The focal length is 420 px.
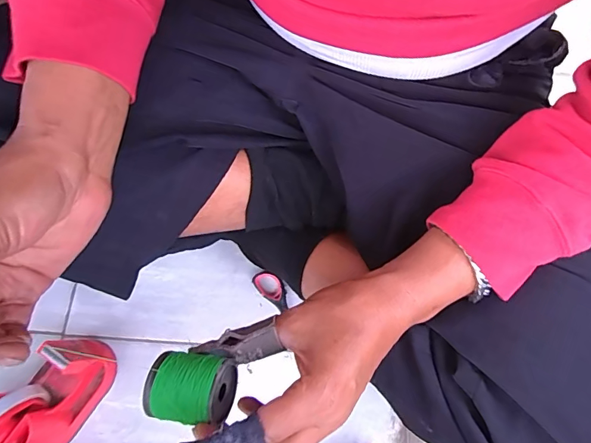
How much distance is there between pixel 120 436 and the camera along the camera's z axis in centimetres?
47.3

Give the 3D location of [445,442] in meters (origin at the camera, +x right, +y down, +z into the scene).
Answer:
(0.125, 0.182, 0.339)

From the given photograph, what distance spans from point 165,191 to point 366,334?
8.39 inches

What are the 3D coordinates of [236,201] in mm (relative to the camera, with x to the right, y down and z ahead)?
(-56, -20, 410)

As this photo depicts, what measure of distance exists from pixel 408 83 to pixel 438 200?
0.113 metres

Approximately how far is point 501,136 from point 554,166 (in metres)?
0.068

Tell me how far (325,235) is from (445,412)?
192 mm

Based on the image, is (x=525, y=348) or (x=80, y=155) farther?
(x=525, y=348)

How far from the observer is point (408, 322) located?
30.6cm

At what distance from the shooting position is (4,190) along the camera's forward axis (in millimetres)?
245

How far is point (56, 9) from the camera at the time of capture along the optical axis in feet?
0.951

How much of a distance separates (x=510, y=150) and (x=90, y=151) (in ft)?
1.015

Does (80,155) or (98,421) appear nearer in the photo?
(80,155)

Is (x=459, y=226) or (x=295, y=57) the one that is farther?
(x=295, y=57)

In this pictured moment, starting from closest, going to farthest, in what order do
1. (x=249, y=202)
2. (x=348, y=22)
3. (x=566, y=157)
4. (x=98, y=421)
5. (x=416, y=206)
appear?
(x=566, y=157), (x=348, y=22), (x=416, y=206), (x=249, y=202), (x=98, y=421)

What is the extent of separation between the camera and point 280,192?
0.414 metres

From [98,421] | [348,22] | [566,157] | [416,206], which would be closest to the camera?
[566,157]

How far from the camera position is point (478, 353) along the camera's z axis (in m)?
0.315

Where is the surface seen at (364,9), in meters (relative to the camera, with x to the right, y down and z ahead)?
(0.051, -0.154, 0.292)

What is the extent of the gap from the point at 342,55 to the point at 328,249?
0.598 feet

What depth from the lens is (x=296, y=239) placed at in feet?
1.416

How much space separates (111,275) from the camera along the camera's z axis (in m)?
0.389

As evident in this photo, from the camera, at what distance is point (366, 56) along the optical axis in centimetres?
34.0
